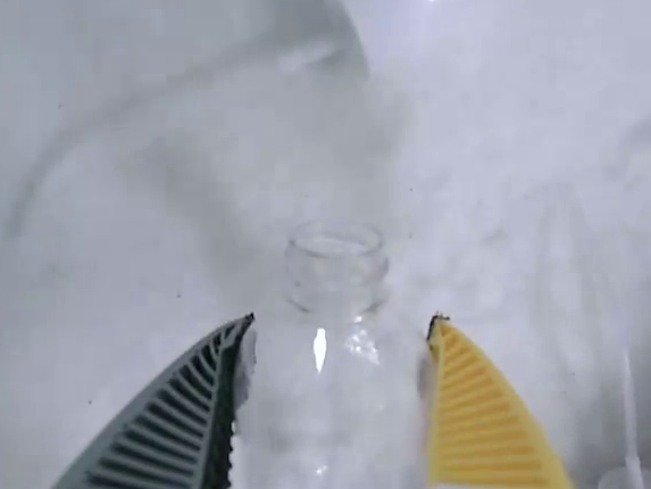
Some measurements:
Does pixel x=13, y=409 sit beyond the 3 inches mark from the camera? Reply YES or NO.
YES

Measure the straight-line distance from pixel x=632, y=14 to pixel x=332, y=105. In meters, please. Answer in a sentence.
Pixel x=632, y=14 and pixel x=332, y=105 sit about 0.085 meters from each other.

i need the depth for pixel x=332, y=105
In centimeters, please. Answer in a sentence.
The distance from the camera to pixel x=332, y=105 is 14.2 centimeters.

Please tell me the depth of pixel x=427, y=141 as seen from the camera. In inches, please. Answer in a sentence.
The camera is separated from pixel x=427, y=141 by 5.8 inches.

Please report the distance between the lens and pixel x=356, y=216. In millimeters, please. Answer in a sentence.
From where the picture was taken, pixel x=356, y=216 is about 150 millimeters away.

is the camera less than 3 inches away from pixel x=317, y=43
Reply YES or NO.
NO

